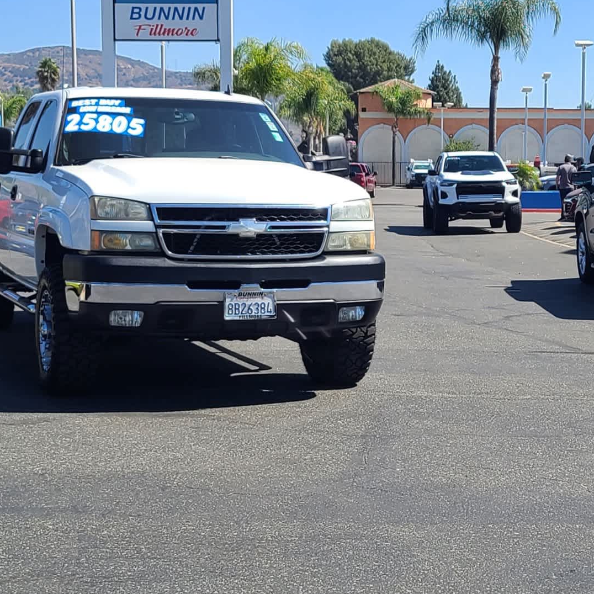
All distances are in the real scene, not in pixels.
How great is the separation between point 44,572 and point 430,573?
1.43 m

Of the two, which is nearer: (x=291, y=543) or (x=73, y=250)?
(x=291, y=543)

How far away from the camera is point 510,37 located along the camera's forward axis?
42.2 m

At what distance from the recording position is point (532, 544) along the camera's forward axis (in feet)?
15.6

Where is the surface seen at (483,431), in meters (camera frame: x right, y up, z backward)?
(1.07, -0.77, -6.76)

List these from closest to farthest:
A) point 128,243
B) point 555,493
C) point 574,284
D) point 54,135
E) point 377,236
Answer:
1. point 555,493
2. point 128,243
3. point 54,135
4. point 574,284
5. point 377,236

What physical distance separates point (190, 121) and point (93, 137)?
2.46 feet

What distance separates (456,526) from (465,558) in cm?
41

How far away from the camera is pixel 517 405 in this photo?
7532 mm

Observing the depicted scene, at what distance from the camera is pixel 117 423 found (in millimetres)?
6804

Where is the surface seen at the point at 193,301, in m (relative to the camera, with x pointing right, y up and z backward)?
(-0.61, -0.02, -6.89)

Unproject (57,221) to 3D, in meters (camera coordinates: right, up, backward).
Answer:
(-1.51, 0.47, -7.40)

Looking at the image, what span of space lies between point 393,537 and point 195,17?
2211cm

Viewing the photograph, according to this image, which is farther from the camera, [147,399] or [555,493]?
[147,399]

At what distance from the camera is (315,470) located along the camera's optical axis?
5.84 meters

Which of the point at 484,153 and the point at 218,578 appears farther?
the point at 484,153

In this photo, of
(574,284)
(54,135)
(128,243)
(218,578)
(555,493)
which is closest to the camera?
(218,578)

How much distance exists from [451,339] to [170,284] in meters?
4.12

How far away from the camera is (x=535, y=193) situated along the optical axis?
123 ft

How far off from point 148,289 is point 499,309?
6.60 meters

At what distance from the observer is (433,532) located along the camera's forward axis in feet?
16.0

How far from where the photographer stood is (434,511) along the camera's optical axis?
204 inches

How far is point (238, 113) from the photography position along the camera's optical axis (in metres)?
8.89
